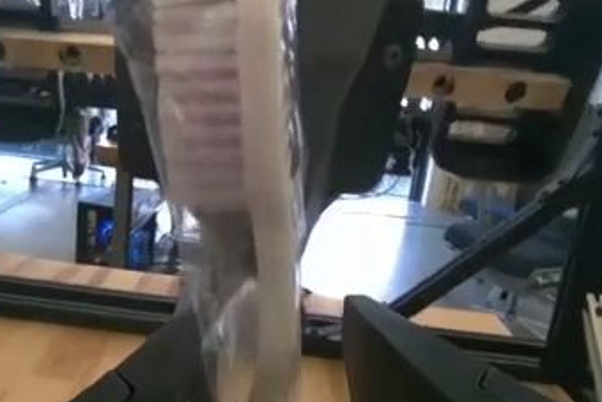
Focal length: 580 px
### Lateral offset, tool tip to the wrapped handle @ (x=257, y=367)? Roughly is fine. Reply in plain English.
Close to 7 mm to the left.

